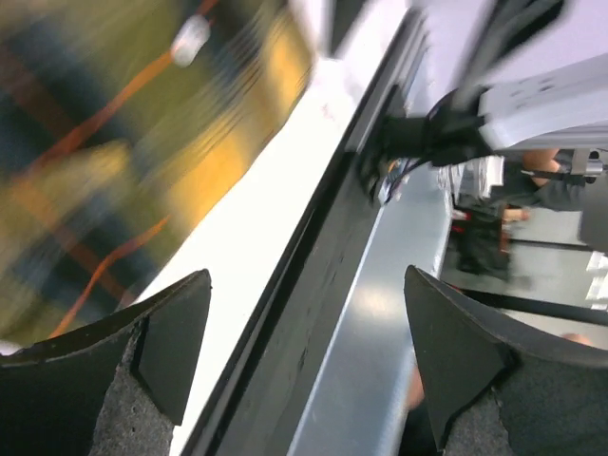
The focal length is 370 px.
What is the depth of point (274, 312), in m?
0.350
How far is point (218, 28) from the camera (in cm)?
19.9
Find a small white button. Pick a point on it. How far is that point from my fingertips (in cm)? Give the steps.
Where the fingertips would meet: pixel (305, 276), depth ≈ 14.9 cm
Small white button: pixel (193, 35), depth ≈ 18.4 cm
Ahead = object depth − fingertip depth = 18.4 − 14.9 = 3.5 cm
Right of the fingertips ≈ -5.6 cm
Down from the fingertips ≈ -11.5 cm
Straight-line distance = √(ahead² + right² + down²) = √(3.5² + (-5.6)² + (-11.5)²) = 13.3 cm
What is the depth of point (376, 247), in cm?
56.3
